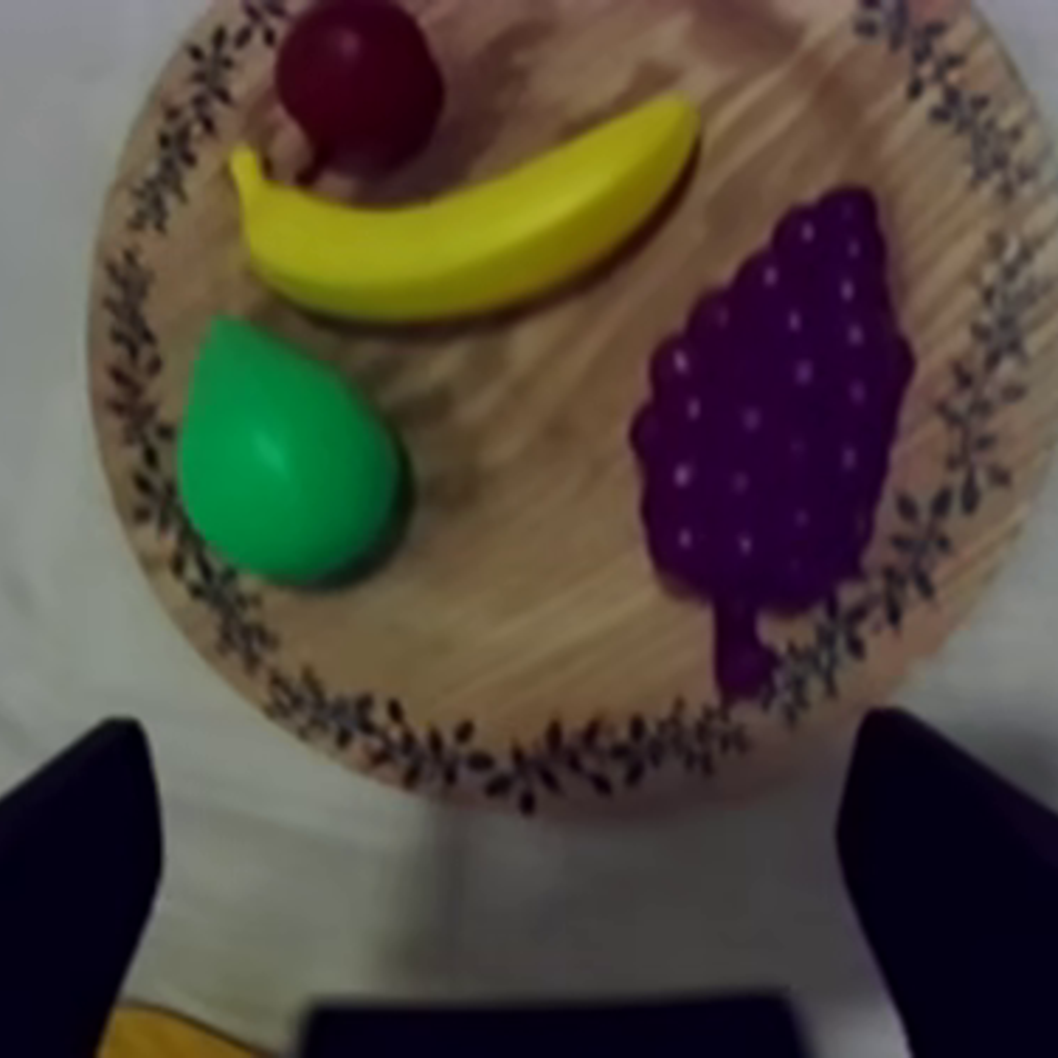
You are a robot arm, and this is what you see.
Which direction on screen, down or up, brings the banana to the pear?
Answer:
Down
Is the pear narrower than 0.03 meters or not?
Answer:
No
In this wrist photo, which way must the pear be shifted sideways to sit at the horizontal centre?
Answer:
Right
